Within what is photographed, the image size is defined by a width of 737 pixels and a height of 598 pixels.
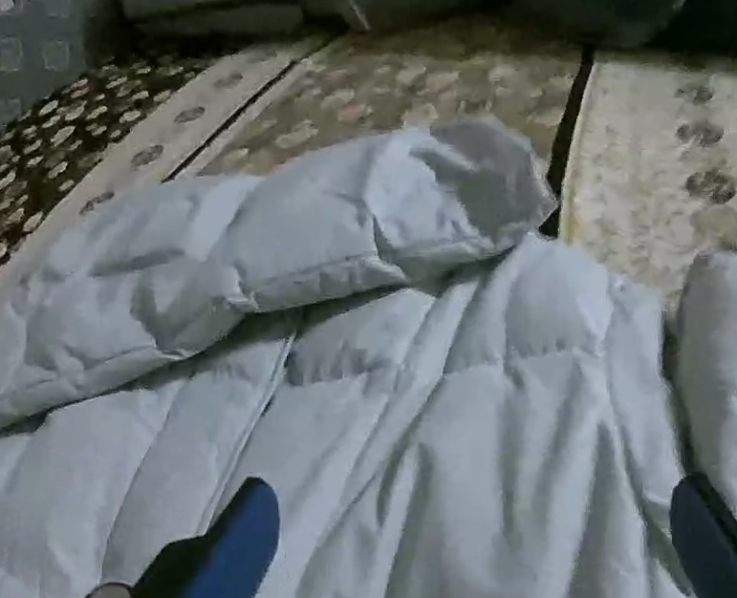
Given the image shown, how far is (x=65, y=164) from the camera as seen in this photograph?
757 millimetres

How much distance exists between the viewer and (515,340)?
27.9cm

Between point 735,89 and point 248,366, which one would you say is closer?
point 248,366

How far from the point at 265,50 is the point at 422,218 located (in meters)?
0.732

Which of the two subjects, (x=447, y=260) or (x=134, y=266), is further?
(x=134, y=266)

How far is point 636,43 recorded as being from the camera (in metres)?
0.659

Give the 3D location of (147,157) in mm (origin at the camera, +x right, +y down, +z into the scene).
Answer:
(-284, -177, 692)

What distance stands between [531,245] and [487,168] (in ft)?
0.173

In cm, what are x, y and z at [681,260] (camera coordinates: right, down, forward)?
(22.4, -3.0, 38.0)

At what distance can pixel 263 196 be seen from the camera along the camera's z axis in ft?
1.143

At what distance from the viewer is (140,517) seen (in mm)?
248

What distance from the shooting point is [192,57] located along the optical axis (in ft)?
3.208

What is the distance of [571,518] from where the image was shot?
179 mm

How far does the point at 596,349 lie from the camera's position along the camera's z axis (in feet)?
0.817

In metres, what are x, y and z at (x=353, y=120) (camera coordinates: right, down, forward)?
(-0.021, -0.194, 0.622)

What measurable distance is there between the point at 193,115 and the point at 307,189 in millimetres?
502

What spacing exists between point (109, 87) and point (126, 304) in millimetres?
820

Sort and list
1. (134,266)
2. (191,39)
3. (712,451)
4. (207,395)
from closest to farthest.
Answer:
(712,451) < (207,395) < (134,266) < (191,39)

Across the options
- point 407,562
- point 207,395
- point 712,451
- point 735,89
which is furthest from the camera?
point 735,89

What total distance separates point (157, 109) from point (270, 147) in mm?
315

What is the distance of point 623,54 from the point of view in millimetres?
669

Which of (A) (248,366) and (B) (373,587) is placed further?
(A) (248,366)

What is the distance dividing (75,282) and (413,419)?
259mm
